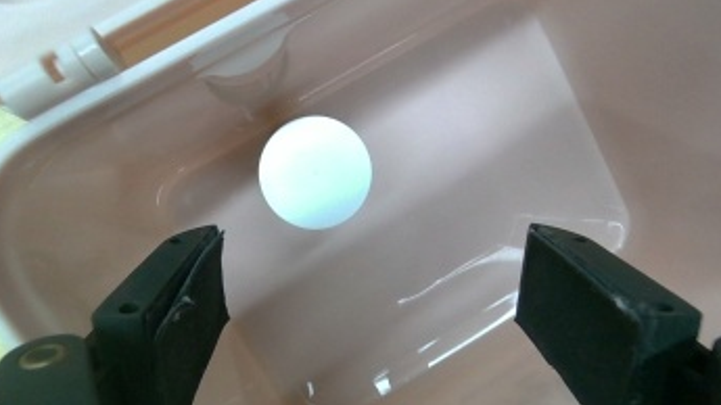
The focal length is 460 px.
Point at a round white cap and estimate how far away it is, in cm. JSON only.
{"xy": [314, 170], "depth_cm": 16.0}
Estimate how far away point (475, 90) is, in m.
0.220
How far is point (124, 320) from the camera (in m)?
0.066
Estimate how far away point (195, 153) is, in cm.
20.6
